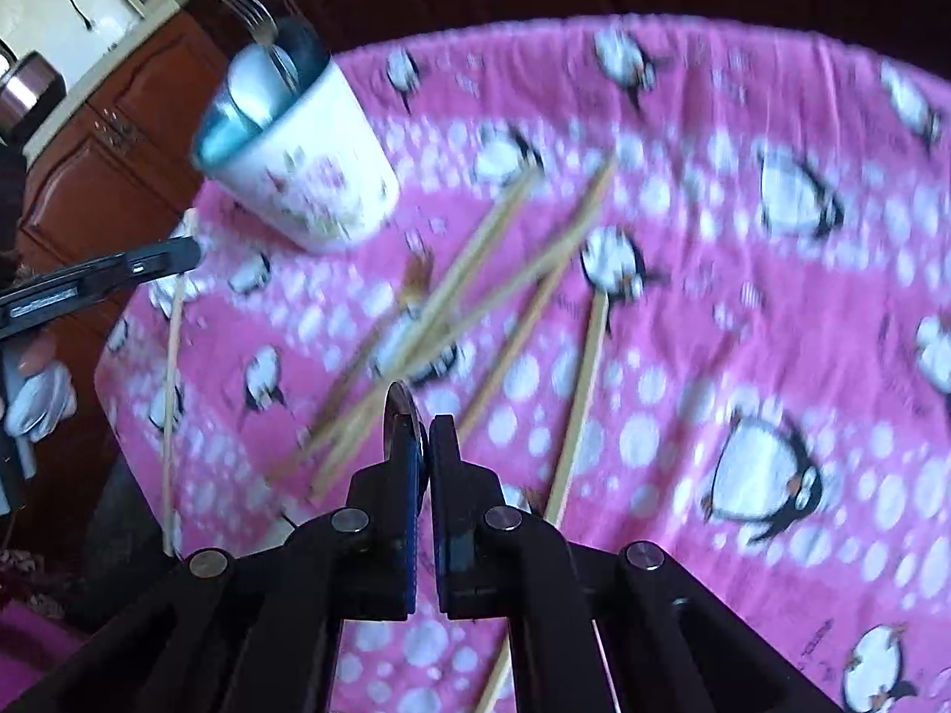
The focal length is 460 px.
how far is it the cup located at 316,175 to the pink cloth located at 790,421
[A] 10cm
[B] 14cm
[C] 20cm
[D] 28cm
-> D
Range to the cup?
[A] 27cm
[B] 17cm
-> A
Would the cup make it through a 6cm-wide passage?
[A] Yes
[B] No
-> B
depth from camera for the pink cloth located at 790,421
[A] 13cm
[B] 26cm
-> A
